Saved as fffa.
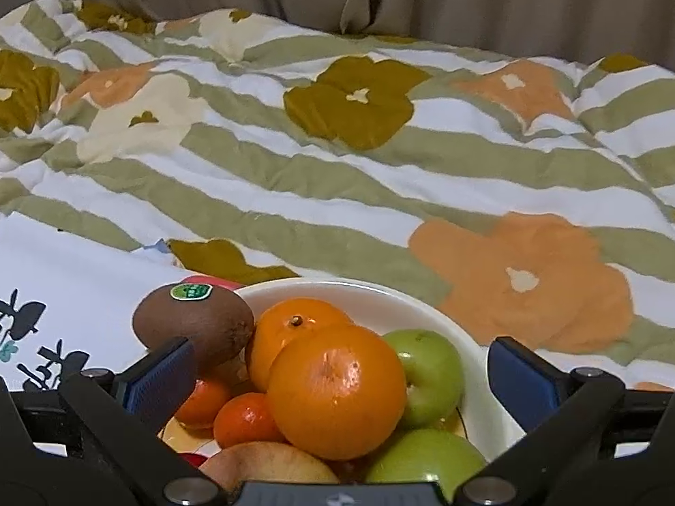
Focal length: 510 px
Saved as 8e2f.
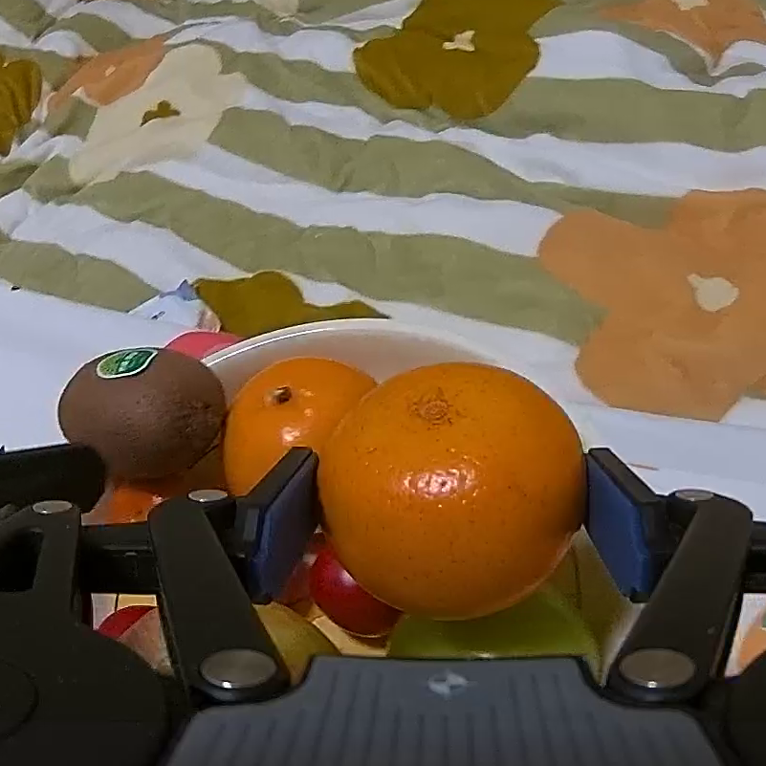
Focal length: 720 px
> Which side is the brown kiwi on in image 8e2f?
Left
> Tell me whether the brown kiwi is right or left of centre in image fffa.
Left
